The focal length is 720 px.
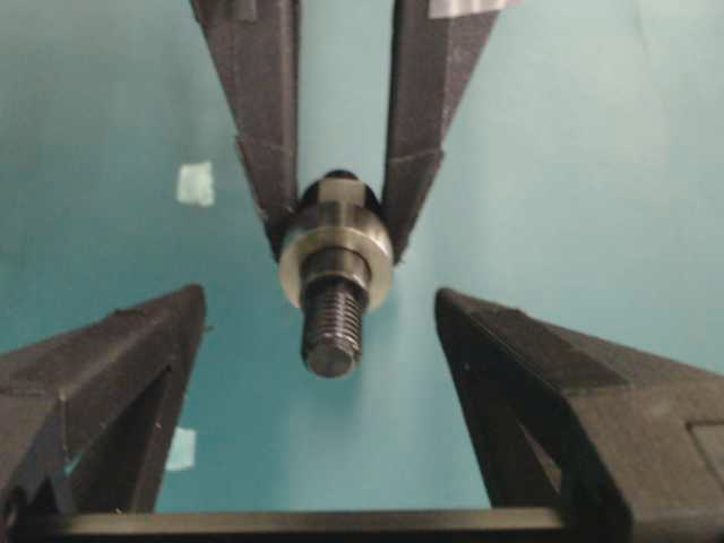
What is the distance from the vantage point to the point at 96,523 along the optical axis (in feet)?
0.231

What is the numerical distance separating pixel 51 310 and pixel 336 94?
0.123 m

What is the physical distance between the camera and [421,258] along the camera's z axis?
9.66 inches

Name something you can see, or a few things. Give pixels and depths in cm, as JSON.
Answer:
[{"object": "washer", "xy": [376, 258], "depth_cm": 13.1}]

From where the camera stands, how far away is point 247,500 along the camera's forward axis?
7.82 inches

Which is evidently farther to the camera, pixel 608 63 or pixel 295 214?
pixel 608 63

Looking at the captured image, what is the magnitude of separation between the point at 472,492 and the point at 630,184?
0.444ft

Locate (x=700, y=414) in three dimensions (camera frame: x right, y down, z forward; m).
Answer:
(0.039, 0.016, 0.078)

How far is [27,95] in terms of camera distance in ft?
0.787

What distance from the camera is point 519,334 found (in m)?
0.109

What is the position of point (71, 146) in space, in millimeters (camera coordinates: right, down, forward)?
(-91, -39, 236)

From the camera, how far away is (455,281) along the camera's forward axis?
244mm

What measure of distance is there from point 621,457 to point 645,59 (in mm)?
269

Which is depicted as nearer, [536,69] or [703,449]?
[703,449]

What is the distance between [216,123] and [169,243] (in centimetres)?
4.8

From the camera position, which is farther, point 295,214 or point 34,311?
point 34,311

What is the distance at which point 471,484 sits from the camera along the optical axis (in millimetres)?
213

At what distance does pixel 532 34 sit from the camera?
0.962 ft
